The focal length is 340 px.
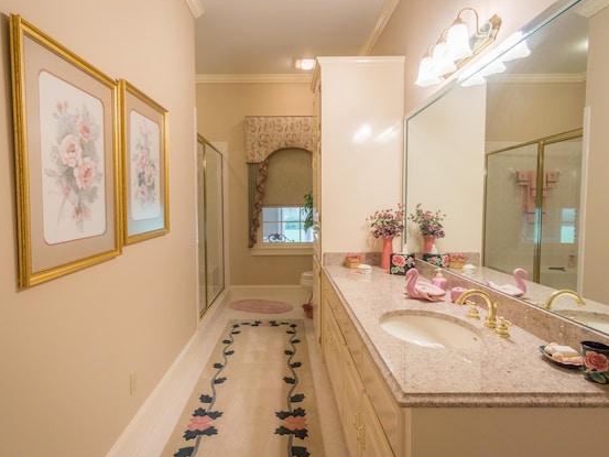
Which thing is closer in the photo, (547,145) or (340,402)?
(547,145)

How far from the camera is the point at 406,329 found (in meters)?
1.56

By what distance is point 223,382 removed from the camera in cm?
245

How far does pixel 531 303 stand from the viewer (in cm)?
133

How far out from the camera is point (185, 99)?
8.66 feet

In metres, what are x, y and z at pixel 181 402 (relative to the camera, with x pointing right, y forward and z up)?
(-0.81, 2.17, -1.14)

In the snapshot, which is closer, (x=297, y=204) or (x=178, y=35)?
(x=178, y=35)

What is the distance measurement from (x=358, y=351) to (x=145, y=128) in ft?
5.36

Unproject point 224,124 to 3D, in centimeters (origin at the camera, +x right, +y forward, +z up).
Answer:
(-109, 448, 140)

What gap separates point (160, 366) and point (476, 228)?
2.04 metres

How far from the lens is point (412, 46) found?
2.50m

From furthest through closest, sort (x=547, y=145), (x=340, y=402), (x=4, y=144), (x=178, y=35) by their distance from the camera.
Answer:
(x=178, y=35) → (x=340, y=402) → (x=547, y=145) → (x=4, y=144)

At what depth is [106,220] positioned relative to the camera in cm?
144

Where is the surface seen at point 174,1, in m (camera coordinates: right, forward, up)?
(-0.94, 2.36, 1.63)

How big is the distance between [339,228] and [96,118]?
179cm

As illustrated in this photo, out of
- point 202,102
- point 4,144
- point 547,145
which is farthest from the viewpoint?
point 202,102

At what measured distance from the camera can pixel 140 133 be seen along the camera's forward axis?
1.80m

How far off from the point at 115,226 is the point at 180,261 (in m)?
1.05

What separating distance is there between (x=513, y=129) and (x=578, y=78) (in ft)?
1.19

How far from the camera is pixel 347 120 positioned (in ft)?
8.52

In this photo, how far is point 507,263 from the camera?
5.07 feet

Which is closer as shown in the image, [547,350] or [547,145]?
[547,350]

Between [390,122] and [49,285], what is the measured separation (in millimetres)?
2386
